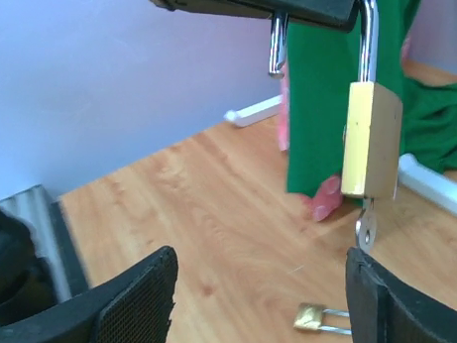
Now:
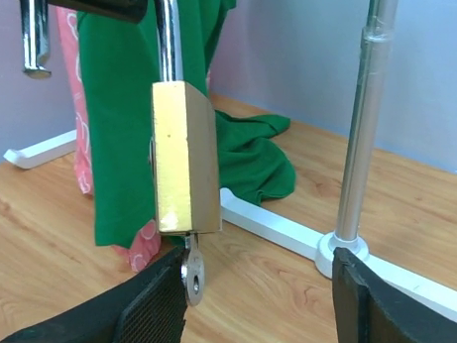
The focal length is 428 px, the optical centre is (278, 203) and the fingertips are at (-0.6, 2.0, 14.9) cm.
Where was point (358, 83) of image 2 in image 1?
out of view
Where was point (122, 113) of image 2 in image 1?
[316, 82]
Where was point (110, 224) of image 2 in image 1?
[299, 175]
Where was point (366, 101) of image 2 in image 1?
out of view
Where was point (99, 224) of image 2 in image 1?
[291, 175]
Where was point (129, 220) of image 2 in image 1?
[315, 173]
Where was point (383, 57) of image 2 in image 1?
out of view
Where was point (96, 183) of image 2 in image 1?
[288, 140]
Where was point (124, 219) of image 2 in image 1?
[311, 172]
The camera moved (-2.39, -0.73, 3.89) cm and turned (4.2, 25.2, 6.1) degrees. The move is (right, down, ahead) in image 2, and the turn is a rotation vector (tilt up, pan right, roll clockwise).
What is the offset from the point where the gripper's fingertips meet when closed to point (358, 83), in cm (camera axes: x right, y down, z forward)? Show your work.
Same point in image 1: out of view, so can't triangulate
Estimated depth ~ 37.1 cm
Right of the camera = (x - centre x) * depth / focal length = (358 - 278) * 37.1 / 428 = 6.9 cm
Down from the camera = (y - centre y) * depth / focal length = (83 - 203) * 37.1 / 428 = -10.4 cm
From the fingertips = (right, down, depth) - fingertips = (6.9, -10.4, 37.1) - (-0.6, 2.0, 14.9) = (7.5, -12.4, 22.2) cm
If I closed now, would that point be between the fingertips? no
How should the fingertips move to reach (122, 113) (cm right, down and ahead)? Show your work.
Same point in image 1: (316, 82)
Lens distortion: small, but the shift is too small to rely on once the turn is undone
Estimated depth ~ 33.4 cm
Right of the camera = (x - centre x) * depth / focal length = (122 - 278) * 33.4 / 428 = -12.2 cm
Down from the camera = (y - centre y) * depth / focal length = (113 - 203) * 33.4 / 428 = -7.0 cm
From the fingertips = (right, down, depth) - fingertips = (-12.2, -7.0, 33.4) - (-0.6, 2.0, 14.9) = (-11.6, -9.0, 18.5) cm
If I closed now, would that point be between the fingertips? no
